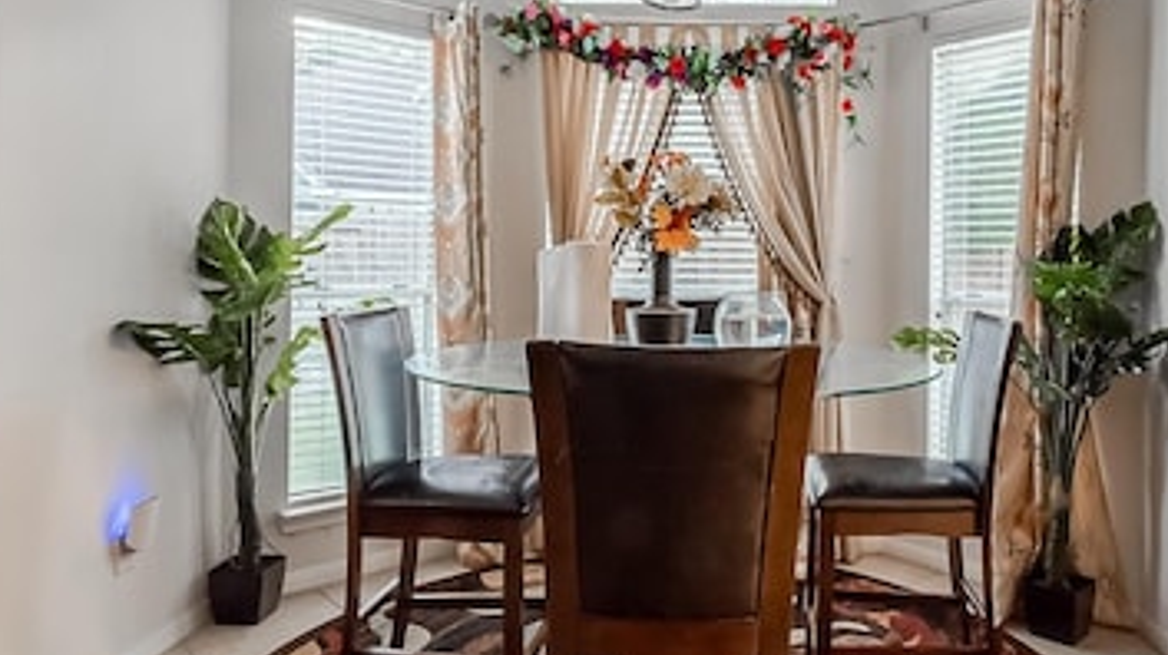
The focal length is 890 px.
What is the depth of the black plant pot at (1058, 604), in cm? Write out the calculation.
Endpoints: (1020, 608), (1094, 608)
Actual size ≈ 23.8 cm
Apparent size = 1094 − 1020 = 74 px
Depth = focal length × actual size ÷ apparent size = 890 × 23.8 ÷ 74 = 286.2 cm
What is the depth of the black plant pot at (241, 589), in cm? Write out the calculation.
Endpoints: (206, 589), (283, 589)
Actual size ≈ 25.4 cm
Apparent size = 283 − 206 = 77 px
Depth = focal length × actual size ÷ apparent size = 890 × 25.4 ÷ 77 = 293.6 cm
